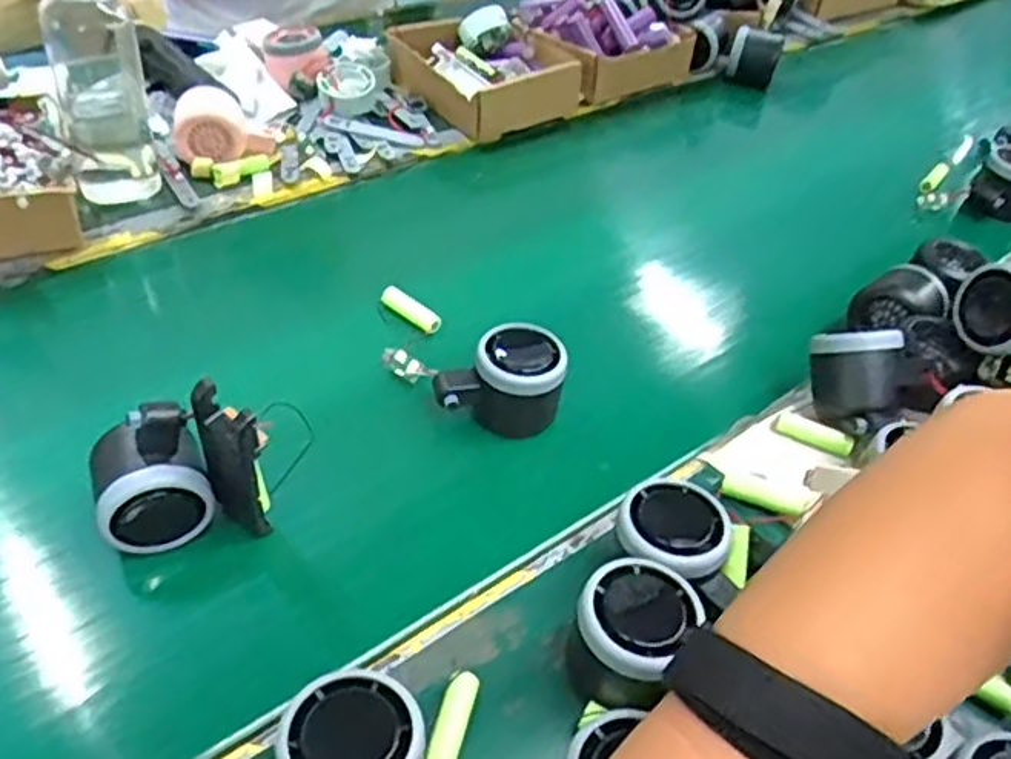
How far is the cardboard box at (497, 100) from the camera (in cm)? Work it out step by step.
Opposite edges: (389, 56), (581, 94)
True span: about 20.4 cm
Span in the image = sqrt((581 - 389)^2 + (94 - 56)^2) = 196 px
Focal length: about 860 px
Distance = focal length * true span / span in the image = 860 * 20.4 / 196 = 89.5 cm
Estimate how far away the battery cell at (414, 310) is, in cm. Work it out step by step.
Opposite edges: (382, 291), (438, 328)
True span: about 5.0 cm
Span in the image = sqrt((438 - 382)^2 + (328 - 291)^2) = 67 px
Distance = focal length * true span / span in the image = 860 * 5.0 / 67 = 64.2 cm
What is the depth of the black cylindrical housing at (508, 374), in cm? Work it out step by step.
Opposite edges: (431, 381), (564, 381)
True span: about 8.8 cm
Span in the image = 564 - 431 = 133 px
Distance = focal length * true span / span in the image = 860 * 8.8 / 133 = 56.9 cm
